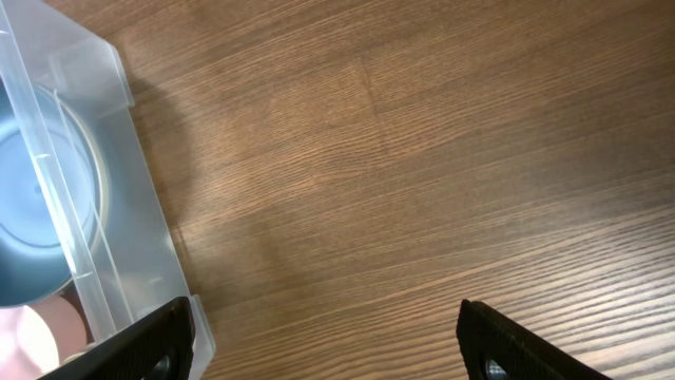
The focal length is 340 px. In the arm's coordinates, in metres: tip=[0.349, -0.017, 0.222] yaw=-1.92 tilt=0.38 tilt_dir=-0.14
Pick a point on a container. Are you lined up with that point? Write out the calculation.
Container: at (61, 72)
Going straight down, the gripper lands at: (356, 210)
Gap right in the image ≈ -0.226 m
Gap up in the image ≈ 0.115 m
Image right, in the arm's axes = (cos(yaw), sin(yaw)) = (cos(-1.92), sin(-1.92)) = (-0.342, -0.940)
Image up, in the arm's axes = (-sin(yaw), cos(yaw)) = (0.940, -0.342)
Move = gap right × image right + gap up × image up = -0.226 × (-0.342, -0.940) + 0.115 × (0.940, -0.342) = (0.185, 0.173) m
Goal = tip + move = (0.349, -0.017) + (0.185, 0.173) = (0.534, 0.156) m
Distance to move = √(0.185² + 0.173²) = 0.253 m
Lined up (within 0.02 m)? 0.253 ≥ 0.02, so no
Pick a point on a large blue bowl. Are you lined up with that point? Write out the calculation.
Large blue bowl: at (34, 265)
Going straight down, the gripper lands at: (356, 210)
Gap right in the image ≈ -0.308 m
Gap up in the image ≈ -0.054 m
Image right, in the arm's axes = (cos(yaw), sin(yaw)) = (cos(-1.92), sin(-1.92)) = (-0.342, -0.940)
Image up, in the arm's axes = (-sin(yaw), cos(yaw)) = (0.940, -0.342)
Move = gap right × image right + gap up × image up = -0.308 × (-0.342, -0.940) + (-0.054) × (0.940, -0.342) = (0.055, 0.308) m
Goal = tip + move = (0.349, -0.017) + (0.055, 0.308) = (0.404, 0.291) m
Distance to move = √(0.055² + 0.308²) = 0.313 m
Lined up (within 0.02 m)? 0.313 ≥ 0.02, so no
